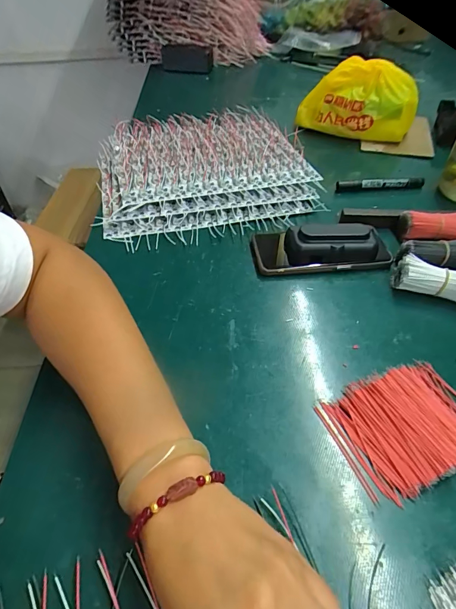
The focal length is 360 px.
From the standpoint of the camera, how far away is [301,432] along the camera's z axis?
0.300 m

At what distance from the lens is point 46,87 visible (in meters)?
1.166

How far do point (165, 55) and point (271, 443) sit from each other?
3.348ft

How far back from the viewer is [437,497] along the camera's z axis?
0.876 ft

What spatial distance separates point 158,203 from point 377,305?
1.013 ft

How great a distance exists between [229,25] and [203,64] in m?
0.106

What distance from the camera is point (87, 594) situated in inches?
8.89

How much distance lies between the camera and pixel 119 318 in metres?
0.287

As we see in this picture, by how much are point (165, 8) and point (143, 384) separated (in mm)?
1043

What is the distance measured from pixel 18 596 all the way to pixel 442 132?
827mm

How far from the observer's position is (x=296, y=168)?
54.3 cm

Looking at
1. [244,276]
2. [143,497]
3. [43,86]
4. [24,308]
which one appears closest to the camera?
[143,497]

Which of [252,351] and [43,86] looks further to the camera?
[43,86]

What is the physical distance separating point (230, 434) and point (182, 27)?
3.474ft

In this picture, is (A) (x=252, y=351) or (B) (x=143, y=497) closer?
(B) (x=143, y=497)

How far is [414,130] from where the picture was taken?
2.311 ft

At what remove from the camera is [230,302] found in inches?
15.68

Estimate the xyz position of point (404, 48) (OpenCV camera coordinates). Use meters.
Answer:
(0.459, -0.665, 0.941)

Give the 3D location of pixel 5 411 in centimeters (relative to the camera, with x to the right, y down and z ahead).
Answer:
(-65.1, 31.3, 106.0)

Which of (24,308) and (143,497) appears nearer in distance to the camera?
(143,497)

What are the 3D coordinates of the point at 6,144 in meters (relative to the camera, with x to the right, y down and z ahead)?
(-0.824, -0.595, 1.348)

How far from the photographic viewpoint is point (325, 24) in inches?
36.77

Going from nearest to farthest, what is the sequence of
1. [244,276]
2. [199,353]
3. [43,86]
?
[199,353] < [244,276] < [43,86]
